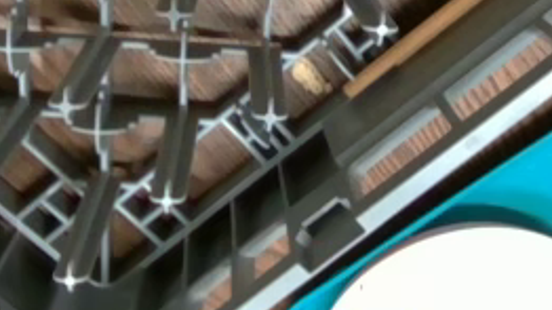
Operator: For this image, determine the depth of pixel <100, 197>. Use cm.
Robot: 33.4 cm
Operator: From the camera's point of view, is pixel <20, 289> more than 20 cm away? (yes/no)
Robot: Yes
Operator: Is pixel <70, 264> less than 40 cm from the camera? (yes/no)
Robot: Yes
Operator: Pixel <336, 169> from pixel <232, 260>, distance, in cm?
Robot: 6.2 cm
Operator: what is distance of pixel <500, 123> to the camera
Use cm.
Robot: 25.3 cm
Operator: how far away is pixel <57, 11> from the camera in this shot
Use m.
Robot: 0.326 m
